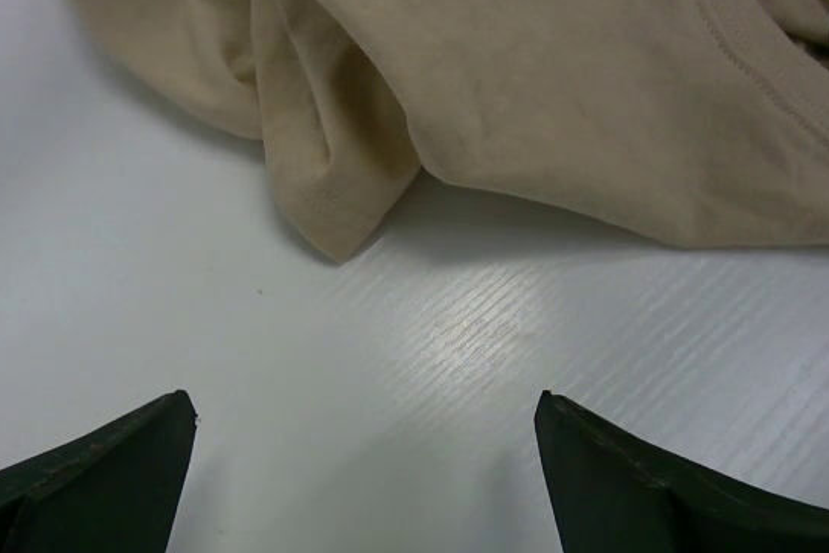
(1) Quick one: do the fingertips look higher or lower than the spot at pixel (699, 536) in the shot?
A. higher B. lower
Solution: A
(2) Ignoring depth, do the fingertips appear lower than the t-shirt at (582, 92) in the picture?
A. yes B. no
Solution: A
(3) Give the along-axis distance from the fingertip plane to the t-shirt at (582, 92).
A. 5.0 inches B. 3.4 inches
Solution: B
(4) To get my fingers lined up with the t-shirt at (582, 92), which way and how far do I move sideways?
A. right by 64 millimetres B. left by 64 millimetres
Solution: A
